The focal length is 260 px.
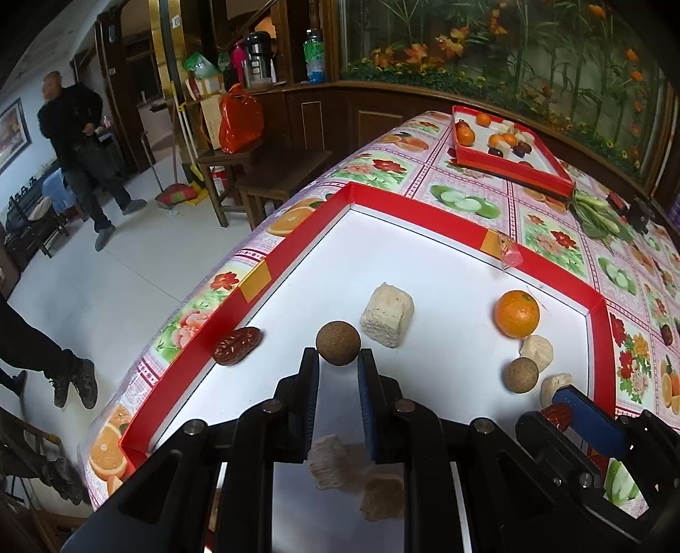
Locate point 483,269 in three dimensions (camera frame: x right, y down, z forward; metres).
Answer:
(0.120, -0.015, 0.191)

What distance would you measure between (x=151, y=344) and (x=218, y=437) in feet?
0.428

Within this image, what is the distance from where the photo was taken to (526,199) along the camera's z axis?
27.6cm

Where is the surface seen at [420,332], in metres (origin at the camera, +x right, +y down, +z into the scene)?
(0.052, 0.028, 0.158)

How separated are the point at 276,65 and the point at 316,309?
5.253 ft

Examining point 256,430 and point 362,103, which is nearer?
point 256,430

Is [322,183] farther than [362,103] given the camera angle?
No

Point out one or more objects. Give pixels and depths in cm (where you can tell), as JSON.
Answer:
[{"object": "brown ball", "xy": [339, 343], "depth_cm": 11.8}, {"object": "person", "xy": [80, 141]}]

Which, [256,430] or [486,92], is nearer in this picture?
[256,430]

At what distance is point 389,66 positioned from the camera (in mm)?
894

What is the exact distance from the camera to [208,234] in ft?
4.744

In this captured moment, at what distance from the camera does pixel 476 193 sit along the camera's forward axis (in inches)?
10.80

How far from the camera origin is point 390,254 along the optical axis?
200 millimetres

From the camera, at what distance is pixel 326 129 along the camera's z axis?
1.211 meters

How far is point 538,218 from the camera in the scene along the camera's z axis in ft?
0.819

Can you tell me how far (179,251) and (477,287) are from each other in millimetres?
1613

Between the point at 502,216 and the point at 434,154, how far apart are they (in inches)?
6.02

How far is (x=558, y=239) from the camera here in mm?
225
